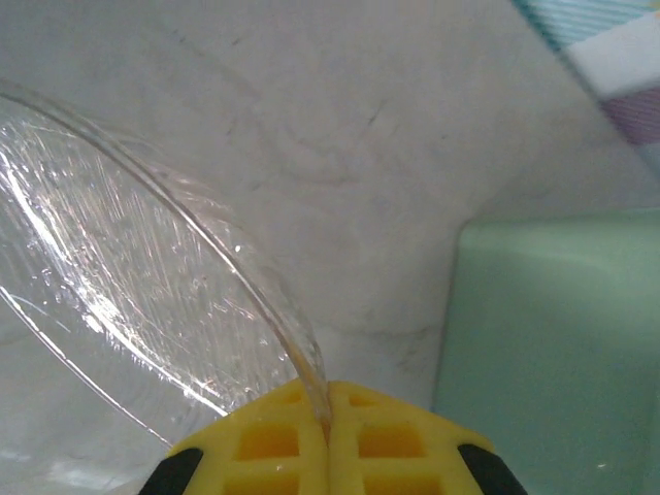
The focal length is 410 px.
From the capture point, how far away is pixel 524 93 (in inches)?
15.75

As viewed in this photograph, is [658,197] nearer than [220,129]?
No

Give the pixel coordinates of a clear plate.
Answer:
[123,278]

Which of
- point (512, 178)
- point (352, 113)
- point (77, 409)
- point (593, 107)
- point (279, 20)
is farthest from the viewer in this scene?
point (593, 107)

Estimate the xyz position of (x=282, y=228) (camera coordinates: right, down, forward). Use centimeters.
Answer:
(-3.1, -1.5, 29.8)

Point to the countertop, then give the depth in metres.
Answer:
(340, 134), 0.314 metres

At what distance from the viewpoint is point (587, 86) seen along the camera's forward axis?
0.453 m

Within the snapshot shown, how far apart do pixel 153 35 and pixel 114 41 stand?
23 millimetres

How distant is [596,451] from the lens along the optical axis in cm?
22.3

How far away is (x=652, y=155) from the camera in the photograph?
49.9 cm

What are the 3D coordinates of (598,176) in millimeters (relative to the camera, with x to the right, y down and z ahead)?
(318, -83, 464)

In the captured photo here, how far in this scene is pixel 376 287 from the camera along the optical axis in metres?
0.339

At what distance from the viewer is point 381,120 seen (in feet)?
1.080

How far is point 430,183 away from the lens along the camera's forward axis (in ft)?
1.167

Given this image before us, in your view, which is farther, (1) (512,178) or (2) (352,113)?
(1) (512,178)

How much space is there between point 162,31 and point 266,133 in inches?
3.52

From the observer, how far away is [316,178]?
0.307 meters

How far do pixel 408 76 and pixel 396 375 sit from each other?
0.256 metres

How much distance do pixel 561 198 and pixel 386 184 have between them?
23.1 centimetres
